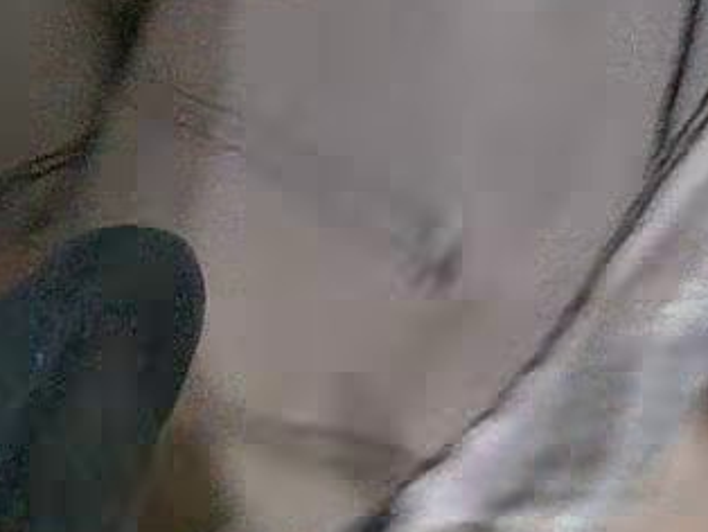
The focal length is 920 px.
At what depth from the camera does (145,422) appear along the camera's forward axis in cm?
8.9

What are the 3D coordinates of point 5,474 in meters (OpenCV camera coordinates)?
(-0.023, 0.013, 0.062)

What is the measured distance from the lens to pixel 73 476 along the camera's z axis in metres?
0.072

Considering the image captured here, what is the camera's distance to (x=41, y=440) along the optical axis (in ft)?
0.215

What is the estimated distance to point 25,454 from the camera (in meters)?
0.063

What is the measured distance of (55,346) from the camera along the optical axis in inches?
2.80

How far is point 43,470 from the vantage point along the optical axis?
6.6cm

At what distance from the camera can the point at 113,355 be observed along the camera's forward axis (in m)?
0.079

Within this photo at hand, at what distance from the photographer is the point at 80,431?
0.072 m

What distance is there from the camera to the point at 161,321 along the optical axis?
90 mm
